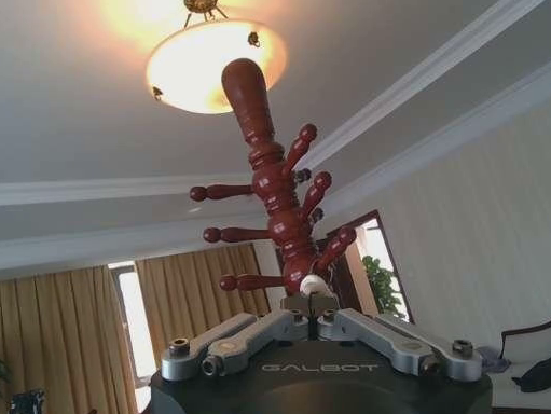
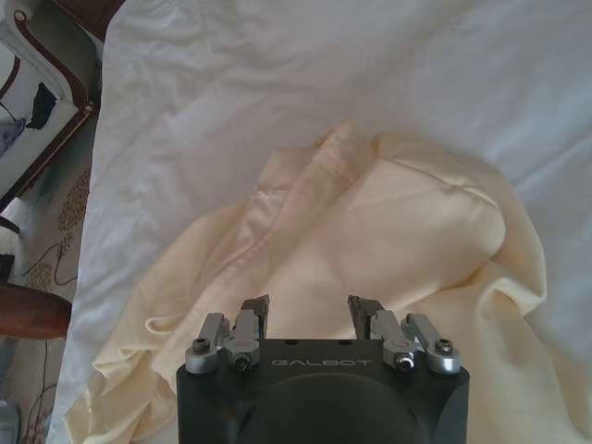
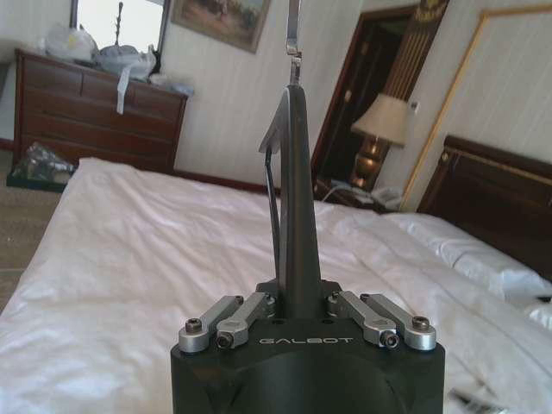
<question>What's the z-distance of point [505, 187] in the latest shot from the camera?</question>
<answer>Close to 1.90 m.</answer>
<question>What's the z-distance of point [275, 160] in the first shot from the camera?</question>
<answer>Point [275, 160] in the first shot sits about 0.80 m away.</answer>
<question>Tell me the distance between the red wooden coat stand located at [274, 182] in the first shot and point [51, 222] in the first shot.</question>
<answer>About 3.35 m, straight-line.</answer>
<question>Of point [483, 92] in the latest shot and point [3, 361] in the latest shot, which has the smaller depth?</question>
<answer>That's point [3, 361] in the latest shot.</answer>
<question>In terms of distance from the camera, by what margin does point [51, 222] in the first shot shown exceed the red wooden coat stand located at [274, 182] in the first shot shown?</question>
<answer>2.77 m farther.</answer>
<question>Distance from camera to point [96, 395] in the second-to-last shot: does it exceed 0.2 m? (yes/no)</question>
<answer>yes</answer>
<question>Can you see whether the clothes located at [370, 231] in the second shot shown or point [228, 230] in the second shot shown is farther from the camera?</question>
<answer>point [228, 230] in the second shot shown</answer>
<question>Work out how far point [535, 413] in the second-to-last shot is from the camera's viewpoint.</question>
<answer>The camera is 0.19 m from point [535, 413] in the second-to-last shot.</answer>
